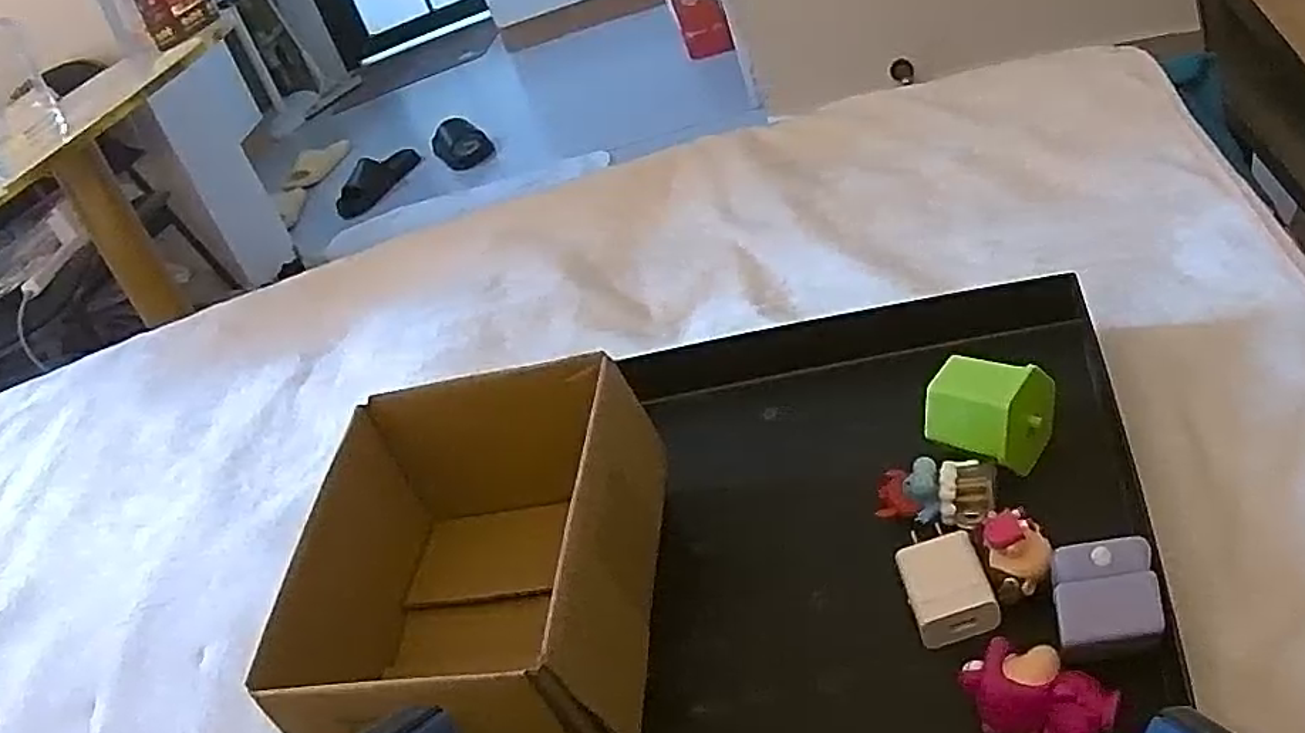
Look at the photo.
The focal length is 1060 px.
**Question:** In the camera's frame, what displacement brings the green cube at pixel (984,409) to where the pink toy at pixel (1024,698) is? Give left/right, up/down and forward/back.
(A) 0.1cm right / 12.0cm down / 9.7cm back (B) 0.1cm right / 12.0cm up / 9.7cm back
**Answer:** A

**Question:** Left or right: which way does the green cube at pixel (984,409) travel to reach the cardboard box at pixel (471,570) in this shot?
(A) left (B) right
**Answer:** A

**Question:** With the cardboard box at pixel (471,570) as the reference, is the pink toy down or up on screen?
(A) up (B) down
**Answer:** B

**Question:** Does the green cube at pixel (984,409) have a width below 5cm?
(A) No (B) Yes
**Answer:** A

